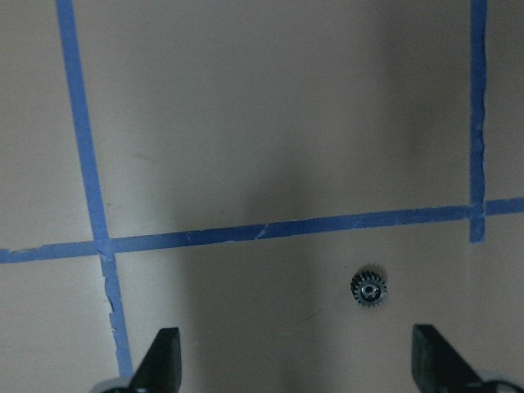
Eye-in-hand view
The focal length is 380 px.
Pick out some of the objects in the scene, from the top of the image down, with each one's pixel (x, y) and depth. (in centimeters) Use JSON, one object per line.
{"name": "blue tape", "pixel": [78, 129], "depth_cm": 23.6}
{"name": "blue tape", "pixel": [496, 207], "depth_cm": 24.4}
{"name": "blue tape", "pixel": [386, 219], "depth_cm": 24.6}
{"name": "blue tape", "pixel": [476, 228], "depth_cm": 24.7}
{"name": "blue tape", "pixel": [60, 250], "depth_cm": 25.0}
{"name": "black gear", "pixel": [368, 287], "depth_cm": 25.2}

